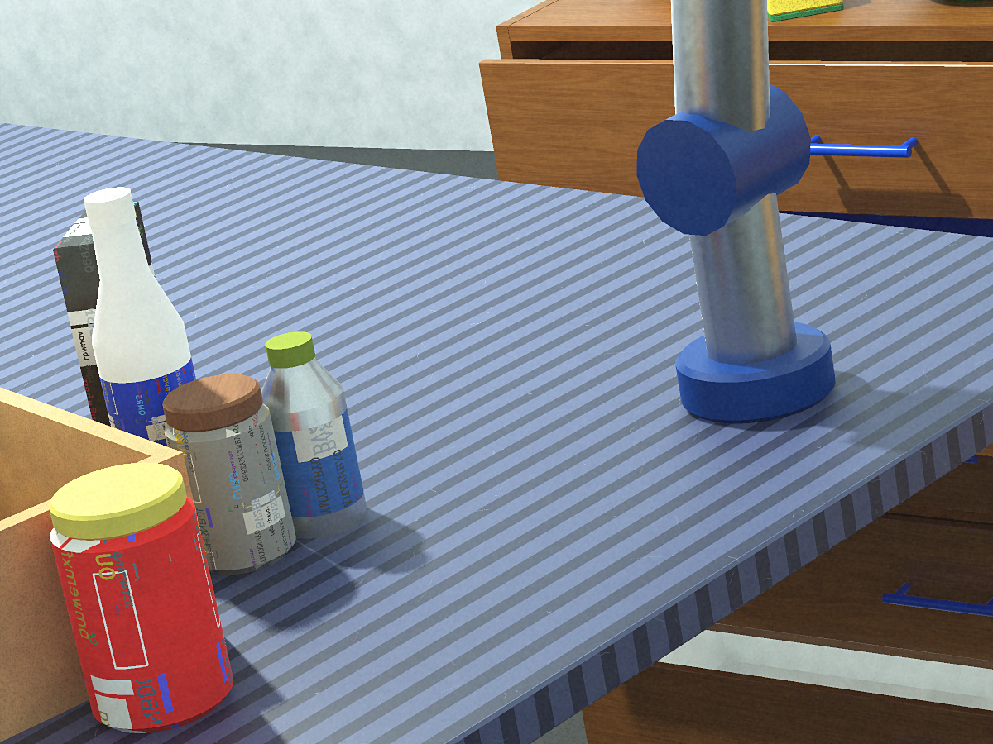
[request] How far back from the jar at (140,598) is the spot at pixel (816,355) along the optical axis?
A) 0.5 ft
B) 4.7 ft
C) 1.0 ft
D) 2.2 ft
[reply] C
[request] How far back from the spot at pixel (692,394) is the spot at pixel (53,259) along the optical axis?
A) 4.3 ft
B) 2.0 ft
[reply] B
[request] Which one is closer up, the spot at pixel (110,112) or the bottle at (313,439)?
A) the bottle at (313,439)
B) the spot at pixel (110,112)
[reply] A
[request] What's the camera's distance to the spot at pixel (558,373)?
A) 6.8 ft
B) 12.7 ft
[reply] A
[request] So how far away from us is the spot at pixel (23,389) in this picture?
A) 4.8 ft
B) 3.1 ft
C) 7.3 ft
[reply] C
